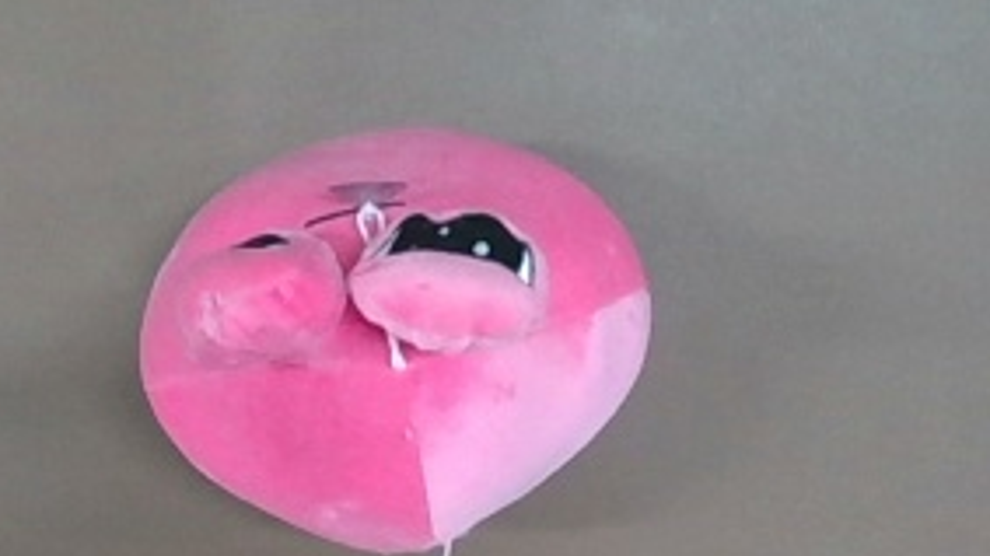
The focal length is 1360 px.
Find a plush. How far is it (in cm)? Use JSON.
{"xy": [400, 323], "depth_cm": 39.4}
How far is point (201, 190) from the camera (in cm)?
55.9
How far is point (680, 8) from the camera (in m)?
0.534
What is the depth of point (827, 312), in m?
0.560
